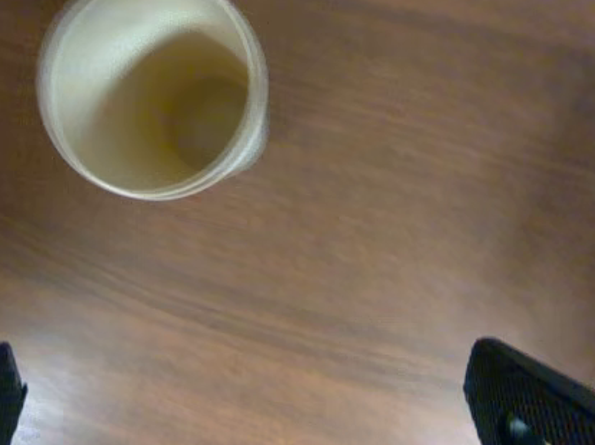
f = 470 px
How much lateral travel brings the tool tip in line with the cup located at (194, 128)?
It comes to 4 cm left.
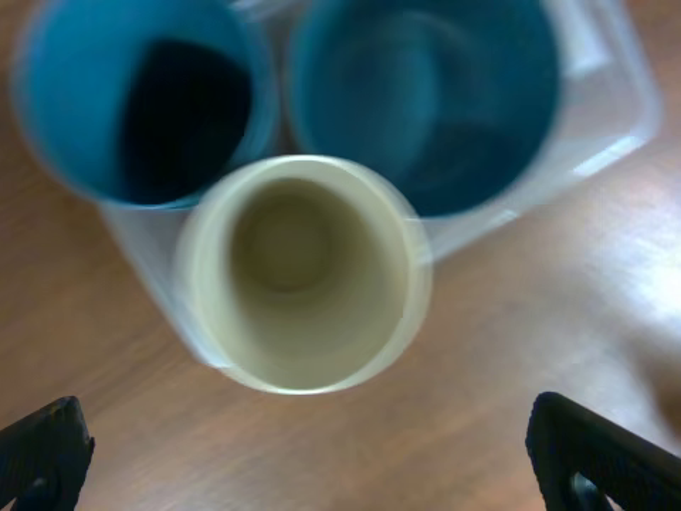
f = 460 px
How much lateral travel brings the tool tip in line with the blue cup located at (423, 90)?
It comes to 8 cm right.
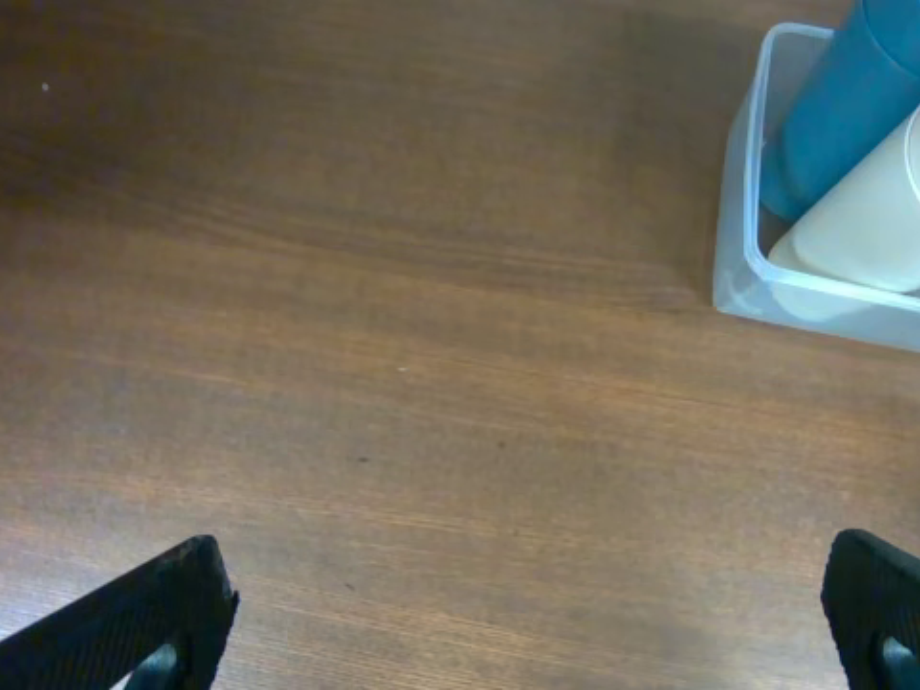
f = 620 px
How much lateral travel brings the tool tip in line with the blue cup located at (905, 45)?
It comes to 18 cm right.
